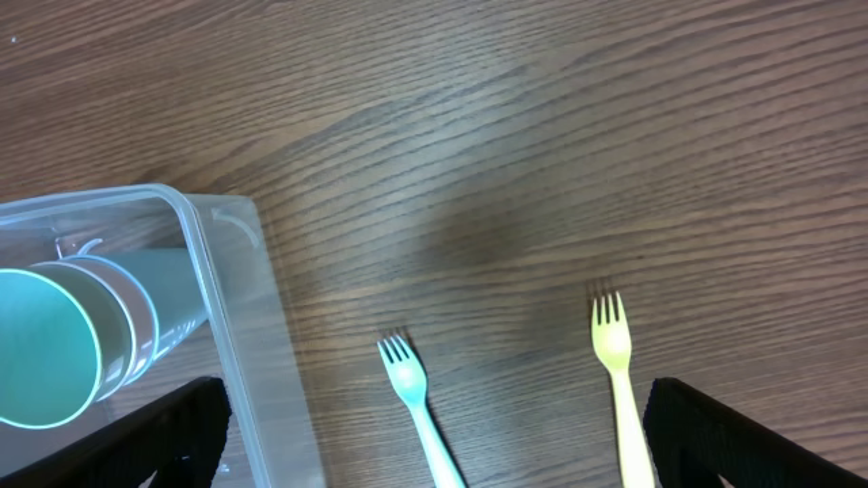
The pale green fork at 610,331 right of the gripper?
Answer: Yes.
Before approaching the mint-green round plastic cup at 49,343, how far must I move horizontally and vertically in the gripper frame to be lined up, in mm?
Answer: Left: 185 millimeters / down: 61 millimeters.
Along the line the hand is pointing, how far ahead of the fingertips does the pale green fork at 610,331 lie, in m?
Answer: 0.178 meters.
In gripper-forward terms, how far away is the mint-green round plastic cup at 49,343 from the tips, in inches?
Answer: 3.9 inches.
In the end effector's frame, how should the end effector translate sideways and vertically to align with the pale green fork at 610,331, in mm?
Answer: Right: 123 millimeters / down: 110 millimeters.
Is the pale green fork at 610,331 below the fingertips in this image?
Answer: No.
